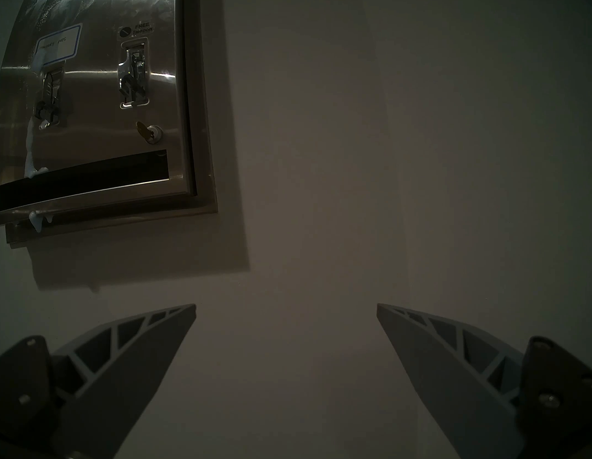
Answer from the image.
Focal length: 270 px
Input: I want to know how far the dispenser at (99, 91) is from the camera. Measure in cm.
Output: 28.5 cm
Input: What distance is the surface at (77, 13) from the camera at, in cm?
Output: 28.0 cm
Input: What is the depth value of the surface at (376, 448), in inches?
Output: 13.6 in
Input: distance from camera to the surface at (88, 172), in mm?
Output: 284 mm
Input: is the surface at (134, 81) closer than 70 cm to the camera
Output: yes
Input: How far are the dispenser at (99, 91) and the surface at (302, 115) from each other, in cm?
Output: 26.3 cm
